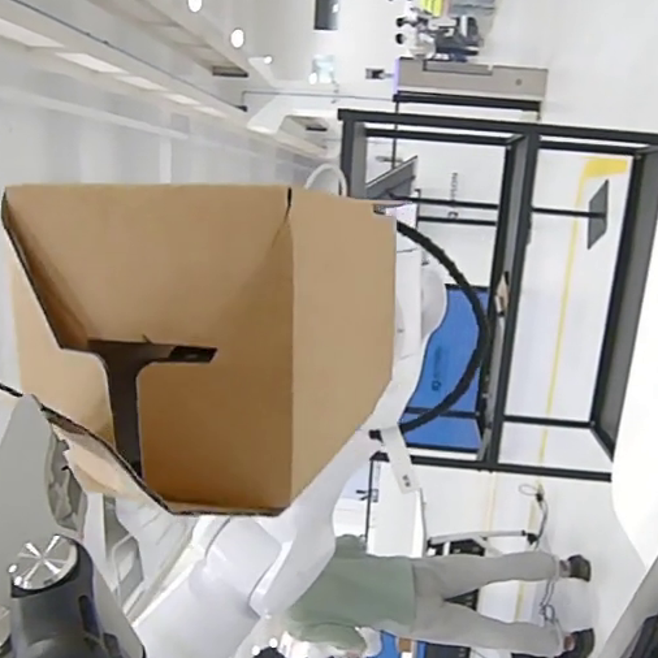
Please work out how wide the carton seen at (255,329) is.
Best guess: 11.4 centimetres.

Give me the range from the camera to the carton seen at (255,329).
It's 15.9 centimetres away.

